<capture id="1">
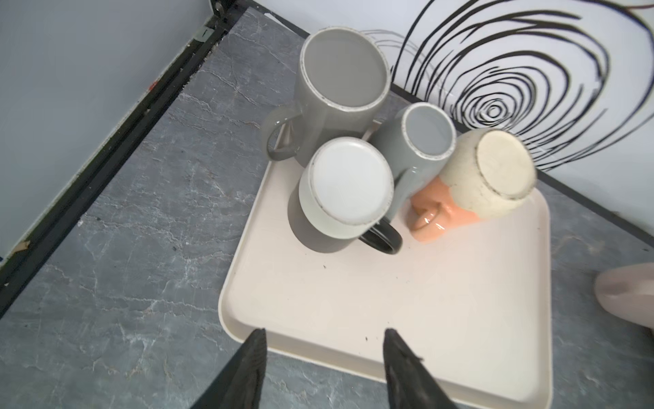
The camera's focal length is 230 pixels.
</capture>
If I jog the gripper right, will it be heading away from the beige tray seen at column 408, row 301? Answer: No
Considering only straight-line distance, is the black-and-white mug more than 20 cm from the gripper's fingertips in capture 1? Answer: No
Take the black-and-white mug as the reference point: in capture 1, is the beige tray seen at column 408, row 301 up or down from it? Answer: down
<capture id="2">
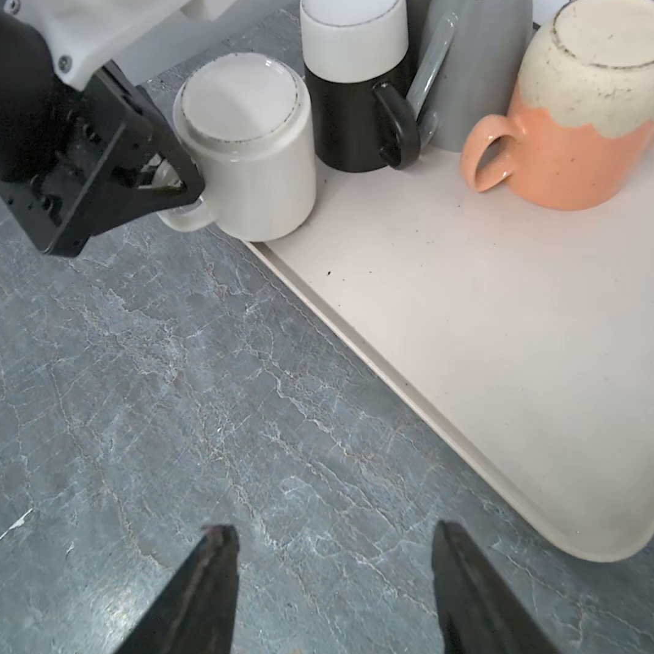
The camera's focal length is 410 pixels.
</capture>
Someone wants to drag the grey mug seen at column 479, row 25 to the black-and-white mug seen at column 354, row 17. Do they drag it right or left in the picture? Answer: left
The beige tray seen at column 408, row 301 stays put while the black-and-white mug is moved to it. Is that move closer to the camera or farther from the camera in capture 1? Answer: farther
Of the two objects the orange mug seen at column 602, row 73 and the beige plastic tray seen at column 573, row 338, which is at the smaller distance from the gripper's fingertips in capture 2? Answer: beige plastic tray
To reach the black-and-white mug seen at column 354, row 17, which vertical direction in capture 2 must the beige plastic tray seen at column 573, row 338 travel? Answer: up
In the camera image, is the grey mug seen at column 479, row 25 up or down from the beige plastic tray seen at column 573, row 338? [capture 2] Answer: up
